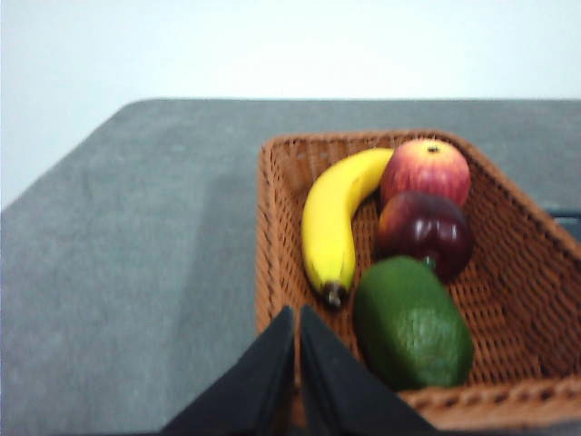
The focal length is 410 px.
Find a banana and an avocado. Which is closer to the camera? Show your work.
Banana: pixel (339, 190), depth ≈ 32.8 cm
Avocado: pixel (412, 331), depth ≈ 20.5 cm
Comparison: 20.5 < 32.8
Closer: avocado
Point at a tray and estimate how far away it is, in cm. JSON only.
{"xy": [517, 291], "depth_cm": 27.1}
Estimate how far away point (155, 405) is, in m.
0.23
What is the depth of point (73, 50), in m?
0.65
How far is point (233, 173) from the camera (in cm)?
47.1
